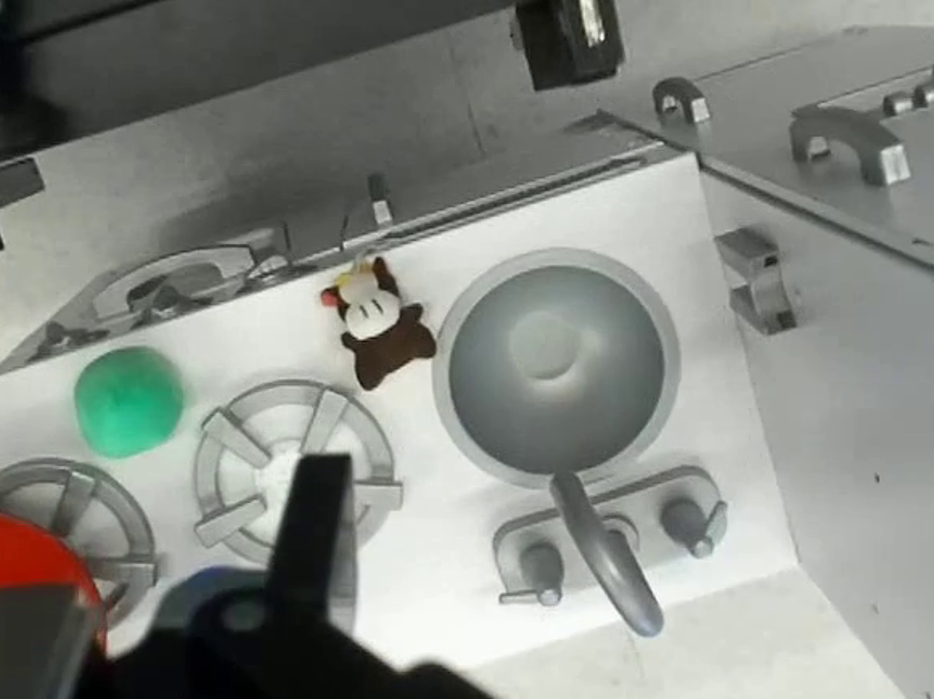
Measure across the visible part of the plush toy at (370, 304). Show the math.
Actual size: about 6.7 cm
Edge pixels: (354, 271), (401, 366)
Size in pixels = sqrt((401 - 354)^2 + (366 - 271)^2) = 106 px
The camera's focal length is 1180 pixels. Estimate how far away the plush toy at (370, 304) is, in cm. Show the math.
Distance from the camera = focal length * actual size / size in pixels = 1180 * 6.7 / 106 = 74.6 cm
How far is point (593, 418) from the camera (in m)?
0.79
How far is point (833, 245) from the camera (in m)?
0.54
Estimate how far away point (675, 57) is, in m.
1.16
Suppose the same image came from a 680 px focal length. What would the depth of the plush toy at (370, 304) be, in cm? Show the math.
Distance from the camera = focal length * actual size / size in pixels = 680 * 6.7 / 106 = 43.0 cm
